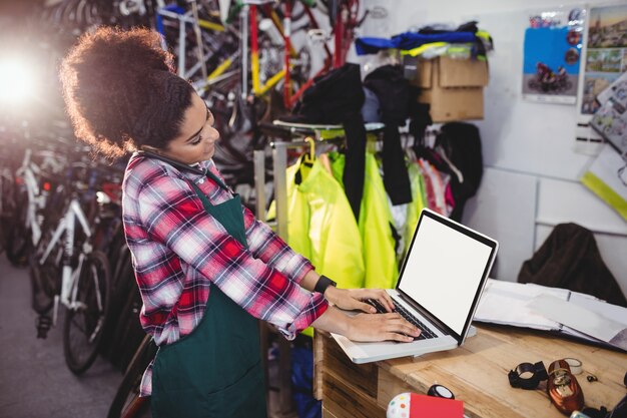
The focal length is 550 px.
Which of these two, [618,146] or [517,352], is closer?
[517,352]

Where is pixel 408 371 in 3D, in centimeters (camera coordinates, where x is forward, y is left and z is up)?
(129, -22, -38)

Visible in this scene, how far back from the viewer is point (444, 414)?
1022 millimetres

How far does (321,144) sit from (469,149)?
80cm

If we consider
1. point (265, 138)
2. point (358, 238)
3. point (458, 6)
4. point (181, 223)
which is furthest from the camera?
point (265, 138)

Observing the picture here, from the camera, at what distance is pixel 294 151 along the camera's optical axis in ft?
12.4

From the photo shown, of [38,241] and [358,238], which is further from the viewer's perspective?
[38,241]

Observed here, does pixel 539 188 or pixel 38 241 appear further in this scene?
pixel 38 241

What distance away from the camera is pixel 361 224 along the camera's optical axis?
2.37m

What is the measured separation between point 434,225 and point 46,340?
9.45ft

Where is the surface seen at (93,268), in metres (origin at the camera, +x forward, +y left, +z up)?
(3.12, 1.25, -0.34)

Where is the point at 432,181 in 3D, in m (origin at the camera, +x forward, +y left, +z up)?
(2.60, -0.56, 0.13)

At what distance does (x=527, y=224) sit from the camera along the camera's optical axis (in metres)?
2.73

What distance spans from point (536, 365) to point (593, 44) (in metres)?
1.69

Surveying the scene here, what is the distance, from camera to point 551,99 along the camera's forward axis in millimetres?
2543

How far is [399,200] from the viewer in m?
2.34

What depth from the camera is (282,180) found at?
2.29 meters

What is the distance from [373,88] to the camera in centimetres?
236

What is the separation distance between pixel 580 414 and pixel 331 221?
1.41 m

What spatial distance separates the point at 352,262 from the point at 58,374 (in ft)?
6.16

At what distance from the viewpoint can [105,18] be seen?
18.1 ft

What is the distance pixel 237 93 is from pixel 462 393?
3.67 metres

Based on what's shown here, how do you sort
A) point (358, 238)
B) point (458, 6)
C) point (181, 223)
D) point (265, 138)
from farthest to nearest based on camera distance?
1. point (265, 138)
2. point (458, 6)
3. point (358, 238)
4. point (181, 223)
